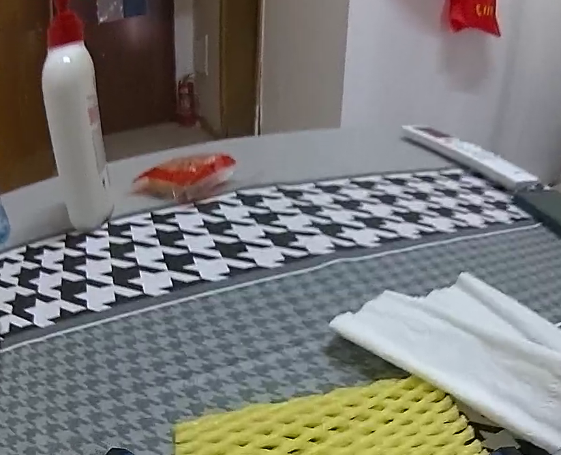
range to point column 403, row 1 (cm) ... 123.7
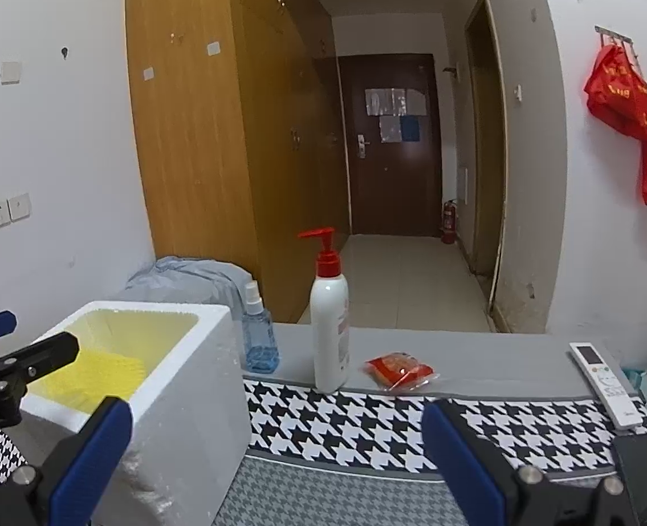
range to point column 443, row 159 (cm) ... 354.6
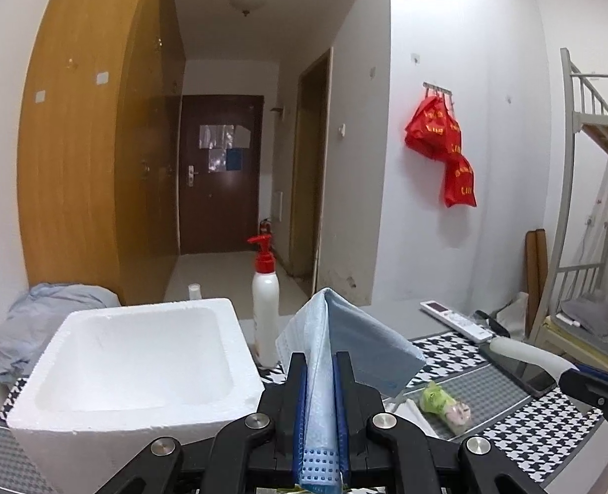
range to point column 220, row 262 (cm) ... 350.0
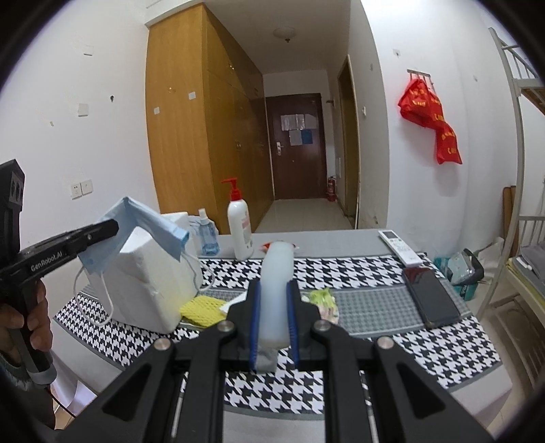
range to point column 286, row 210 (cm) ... 345.4
